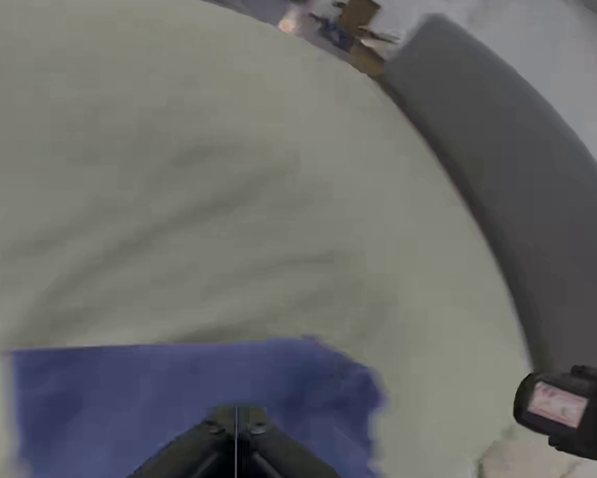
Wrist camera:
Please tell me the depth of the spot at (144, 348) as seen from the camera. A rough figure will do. Around 8 in.
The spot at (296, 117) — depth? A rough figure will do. Around 23 in.
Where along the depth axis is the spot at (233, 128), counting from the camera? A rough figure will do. Around 17 in.
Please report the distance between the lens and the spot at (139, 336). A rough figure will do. Around 8 in.
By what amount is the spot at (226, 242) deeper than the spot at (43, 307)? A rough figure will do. Around 5 in.
